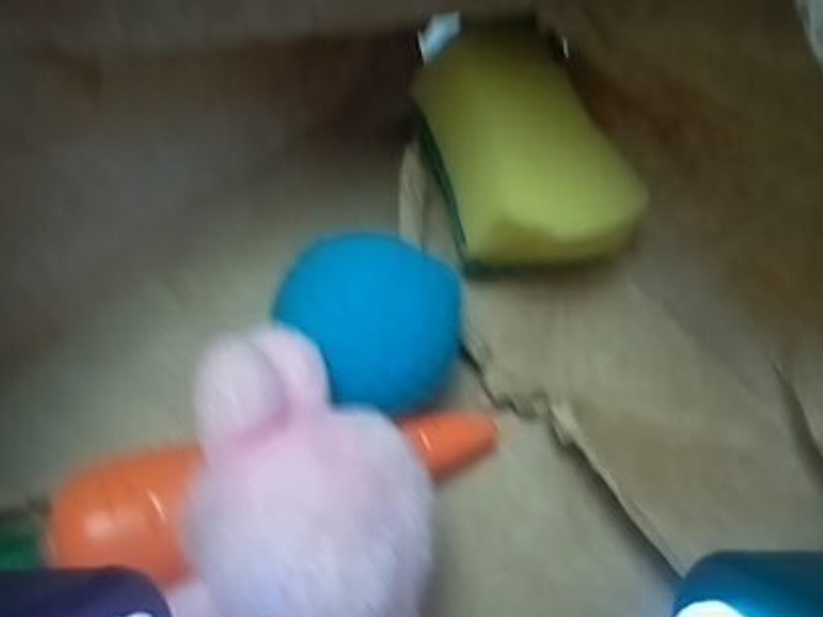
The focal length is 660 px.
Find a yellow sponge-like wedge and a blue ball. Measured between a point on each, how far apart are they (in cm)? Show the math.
Yellow sponge-like wedge: pixel (541, 186), depth ≈ 14.1 cm
Blue ball: pixel (372, 299), depth ≈ 12.7 cm
Offset across the image ≈ 4.5 cm
Depth offset = 14.1 - 12.7 = 1.4 cm
Distance = √(offset across the image² + depth offset²) = √(4.5² + 1.4²) = 4.7 cm
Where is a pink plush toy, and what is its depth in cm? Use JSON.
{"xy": [307, 513], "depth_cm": 9.7}
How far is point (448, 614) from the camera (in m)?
0.144
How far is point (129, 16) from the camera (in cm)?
11.4
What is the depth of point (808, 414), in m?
0.163
